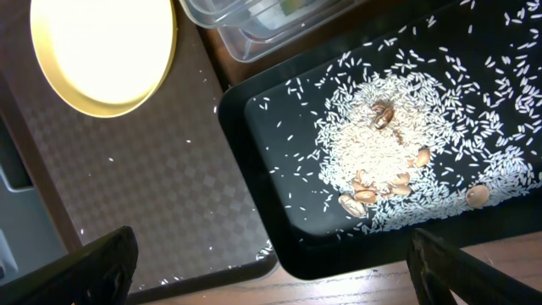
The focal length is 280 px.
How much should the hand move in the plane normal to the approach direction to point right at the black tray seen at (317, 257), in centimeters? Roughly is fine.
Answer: Aligning the claw with the black tray seen at (317, 257) in the end effector's frame takes 5 centimeters to the right and 14 centimeters down.
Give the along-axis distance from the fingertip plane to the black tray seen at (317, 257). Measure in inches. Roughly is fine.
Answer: Along where the gripper points, the separation between its tips and the black tray seen at (317, 257) is 5 inches.
